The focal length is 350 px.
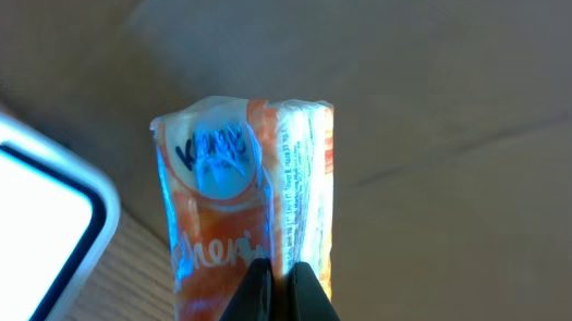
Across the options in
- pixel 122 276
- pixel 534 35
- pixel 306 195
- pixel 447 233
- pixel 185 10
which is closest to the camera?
pixel 306 195

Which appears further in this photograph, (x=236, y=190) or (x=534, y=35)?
(x=534, y=35)

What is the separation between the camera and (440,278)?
0.769 ft

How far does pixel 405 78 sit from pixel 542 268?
5.74 inches

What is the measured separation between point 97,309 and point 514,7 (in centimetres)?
27.5

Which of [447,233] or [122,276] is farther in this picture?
[122,276]

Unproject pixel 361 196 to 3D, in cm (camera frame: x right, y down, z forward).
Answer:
(4.4, 2.1, 20.9)

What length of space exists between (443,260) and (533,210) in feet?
0.203

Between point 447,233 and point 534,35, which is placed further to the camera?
point 447,233

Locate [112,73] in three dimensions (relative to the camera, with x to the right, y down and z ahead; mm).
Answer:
(-100, -50, 202)

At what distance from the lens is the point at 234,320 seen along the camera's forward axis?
2.48 inches

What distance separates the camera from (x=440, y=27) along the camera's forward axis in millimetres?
143

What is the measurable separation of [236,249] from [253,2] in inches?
4.44

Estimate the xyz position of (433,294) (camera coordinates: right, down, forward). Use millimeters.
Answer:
(102, 93, 246)

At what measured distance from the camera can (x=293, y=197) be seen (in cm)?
9.0

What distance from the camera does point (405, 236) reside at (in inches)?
8.65

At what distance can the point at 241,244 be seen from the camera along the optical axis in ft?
0.317

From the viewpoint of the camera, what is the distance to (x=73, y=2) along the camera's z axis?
18.1 centimetres

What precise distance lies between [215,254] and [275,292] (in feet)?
0.078

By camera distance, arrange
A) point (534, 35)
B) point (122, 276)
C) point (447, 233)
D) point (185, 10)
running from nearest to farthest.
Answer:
point (534, 35) → point (185, 10) → point (447, 233) → point (122, 276)

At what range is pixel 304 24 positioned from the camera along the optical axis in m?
0.157

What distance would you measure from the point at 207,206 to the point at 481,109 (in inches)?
5.16

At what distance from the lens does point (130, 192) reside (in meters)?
0.260
